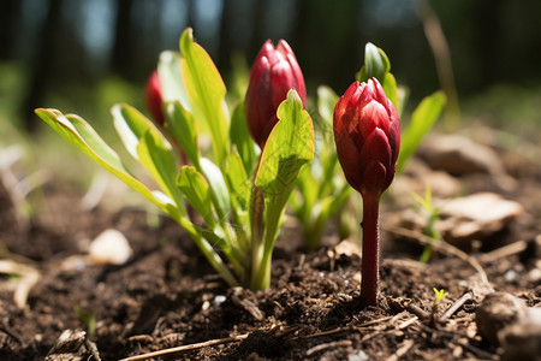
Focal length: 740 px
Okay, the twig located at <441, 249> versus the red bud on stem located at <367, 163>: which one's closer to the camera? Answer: the red bud on stem
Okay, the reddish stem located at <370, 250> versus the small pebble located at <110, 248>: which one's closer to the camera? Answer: the reddish stem
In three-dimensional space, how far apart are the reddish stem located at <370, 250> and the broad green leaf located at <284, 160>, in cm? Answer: 4.4 cm
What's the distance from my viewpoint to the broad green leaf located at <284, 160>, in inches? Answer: 10.3 in
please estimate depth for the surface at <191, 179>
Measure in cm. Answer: 28.1 cm
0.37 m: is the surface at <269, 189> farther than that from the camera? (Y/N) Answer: N
